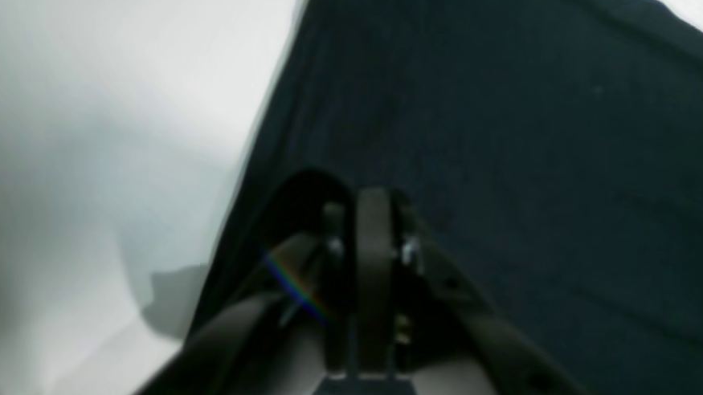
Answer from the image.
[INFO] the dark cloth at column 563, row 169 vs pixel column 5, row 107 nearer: pixel column 5, row 107
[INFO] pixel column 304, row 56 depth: 239 millimetres
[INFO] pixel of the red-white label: no red-white label in view
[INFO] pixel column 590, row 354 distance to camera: 226 millimetres
